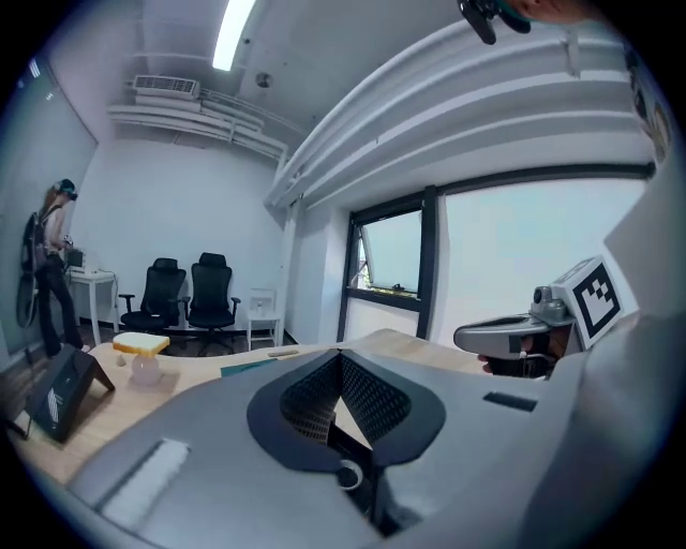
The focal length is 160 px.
depth at the spot at (302, 187)	1.66m
depth at the spot at (385, 221)	1.62m
depth at the spot at (385, 132)	0.84m
depth at the spot at (247, 323)	2.15m
depth at the spot at (427, 247)	1.10m
depth at the spot at (232, 205)	1.95m
sensor-to-spot at (289, 168) distance	1.36m
